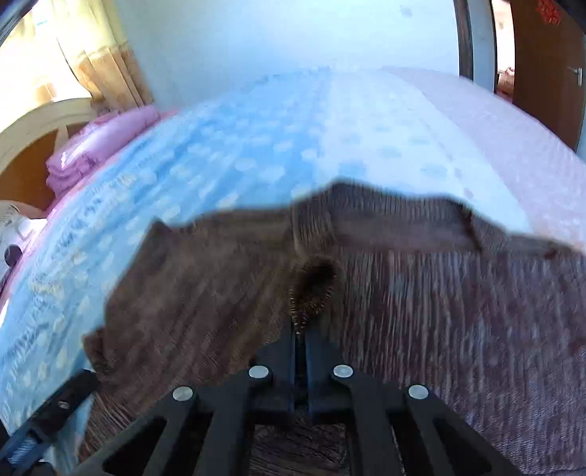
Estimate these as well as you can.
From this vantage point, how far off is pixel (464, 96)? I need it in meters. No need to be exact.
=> 0.44 meters
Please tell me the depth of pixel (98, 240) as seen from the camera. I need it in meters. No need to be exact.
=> 0.30 meters
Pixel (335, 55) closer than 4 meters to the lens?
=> yes
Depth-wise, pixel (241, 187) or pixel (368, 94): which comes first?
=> pixel (241, 187)
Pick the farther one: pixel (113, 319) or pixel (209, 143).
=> pixel (209, 143)
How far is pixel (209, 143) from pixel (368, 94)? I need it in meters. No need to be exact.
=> 0.36 meters
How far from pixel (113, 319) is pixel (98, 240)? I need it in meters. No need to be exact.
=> 0.21 meters
